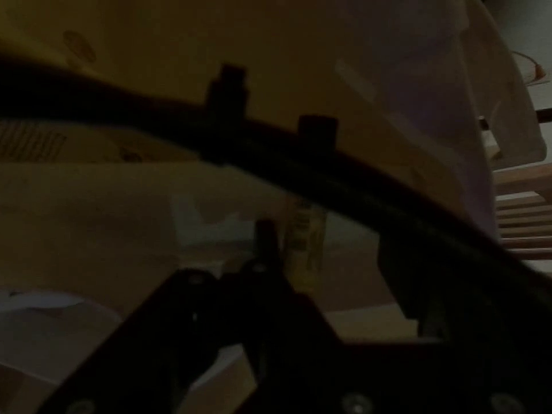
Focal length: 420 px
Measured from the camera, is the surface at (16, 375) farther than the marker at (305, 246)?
Yes

